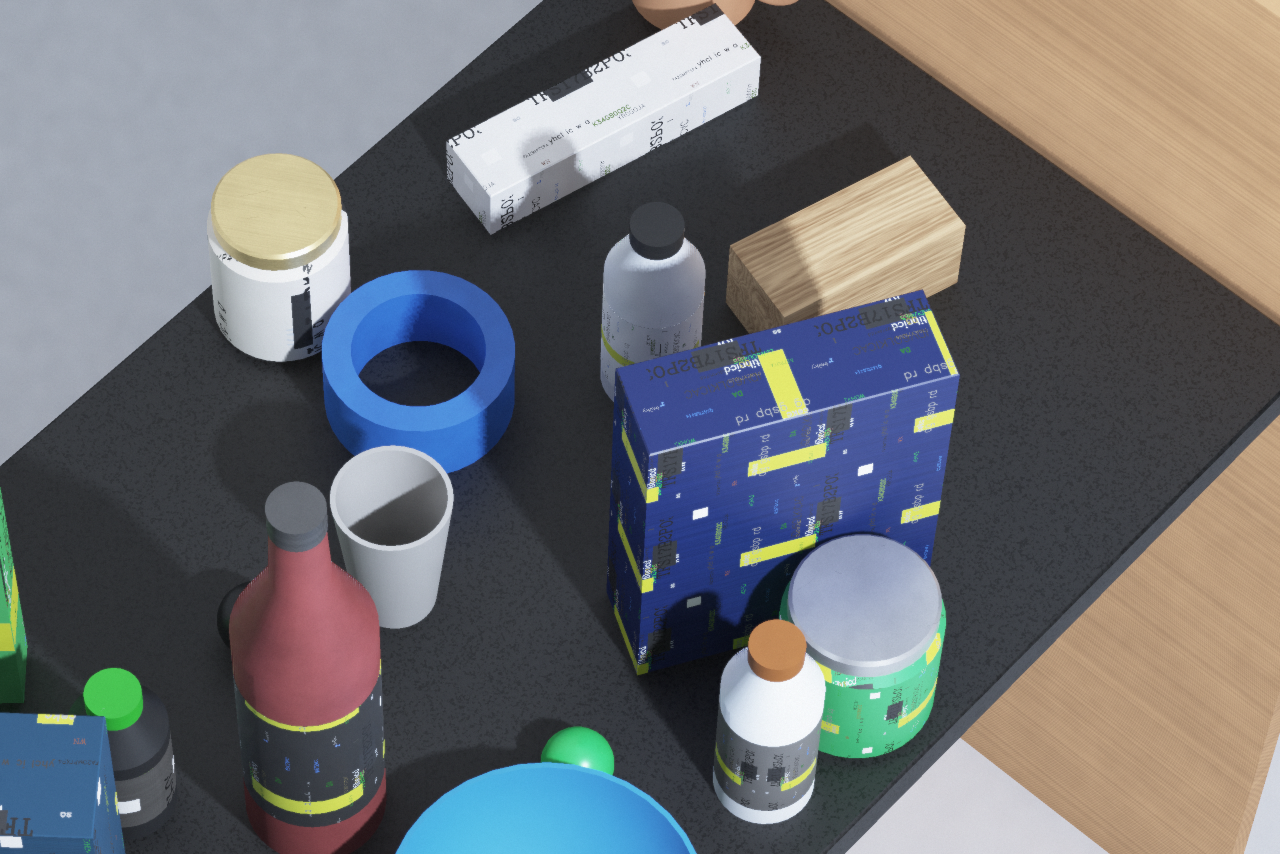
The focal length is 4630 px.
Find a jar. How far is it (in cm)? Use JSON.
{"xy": [869, 639], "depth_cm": 244.3}
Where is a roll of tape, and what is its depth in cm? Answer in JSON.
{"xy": [410, 319], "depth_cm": 264.0}
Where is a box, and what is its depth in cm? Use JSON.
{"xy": [602, 118], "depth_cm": 269.9}
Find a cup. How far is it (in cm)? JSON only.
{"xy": [394, 528], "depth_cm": 255.6}
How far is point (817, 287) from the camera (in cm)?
261.7
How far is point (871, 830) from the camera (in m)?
3.419
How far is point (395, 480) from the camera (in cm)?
252.2
